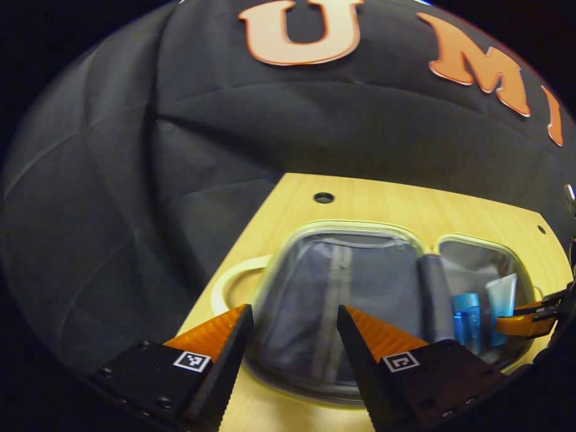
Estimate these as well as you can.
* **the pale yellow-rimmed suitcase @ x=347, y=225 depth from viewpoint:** 0.33 m
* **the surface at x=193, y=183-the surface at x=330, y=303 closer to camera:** the surface at x=330, y=303
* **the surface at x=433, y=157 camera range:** 0.45 m
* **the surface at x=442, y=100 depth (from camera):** 0.32 m
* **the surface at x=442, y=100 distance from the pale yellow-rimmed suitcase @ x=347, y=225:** 0.46 m
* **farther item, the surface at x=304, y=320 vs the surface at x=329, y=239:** the surface at x=329, y=239
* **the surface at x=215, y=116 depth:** 0.51 m
